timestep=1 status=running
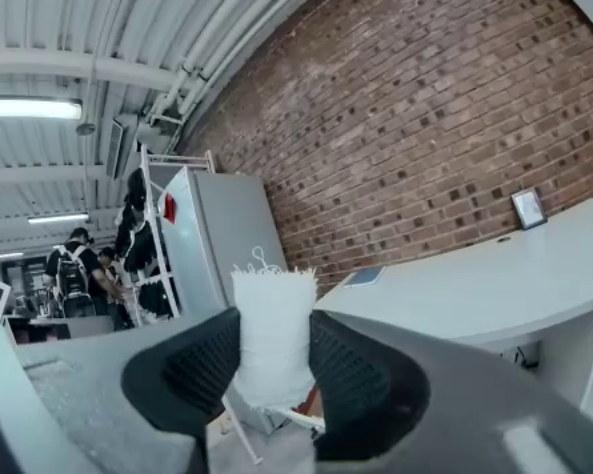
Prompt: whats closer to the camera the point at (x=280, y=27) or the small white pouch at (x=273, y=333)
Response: the small white pouch at (x=273, y=333)

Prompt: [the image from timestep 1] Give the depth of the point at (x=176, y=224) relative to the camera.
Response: 100.5 cm

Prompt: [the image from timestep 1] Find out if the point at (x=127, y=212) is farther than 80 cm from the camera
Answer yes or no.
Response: yes

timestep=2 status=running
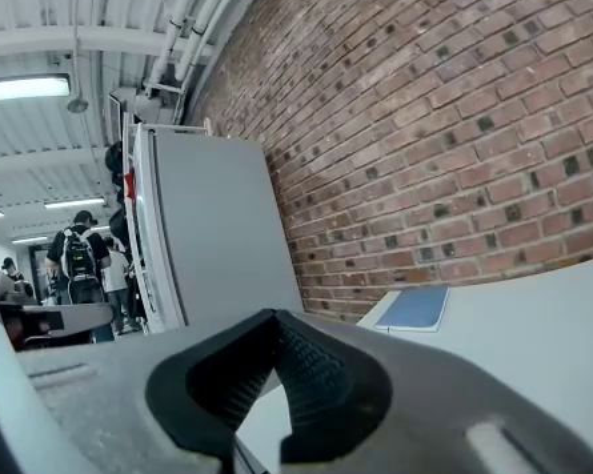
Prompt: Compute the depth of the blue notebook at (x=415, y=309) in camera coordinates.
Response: 47.4 cm

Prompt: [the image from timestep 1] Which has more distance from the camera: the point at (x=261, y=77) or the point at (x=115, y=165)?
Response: the point at (x=115, y=165)

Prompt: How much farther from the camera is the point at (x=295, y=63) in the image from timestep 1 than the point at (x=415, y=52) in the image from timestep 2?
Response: 62.9 cm

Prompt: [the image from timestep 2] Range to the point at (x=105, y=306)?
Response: 17.1 cm

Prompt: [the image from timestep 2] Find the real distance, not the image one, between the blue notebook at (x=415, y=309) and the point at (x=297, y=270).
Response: 59.5 cm

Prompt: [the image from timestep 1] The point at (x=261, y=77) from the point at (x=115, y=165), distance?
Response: 233.2 cm

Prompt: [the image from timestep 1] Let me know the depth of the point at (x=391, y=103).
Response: 81.6 cm

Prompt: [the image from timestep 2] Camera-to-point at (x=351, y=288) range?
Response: 78.9 cm

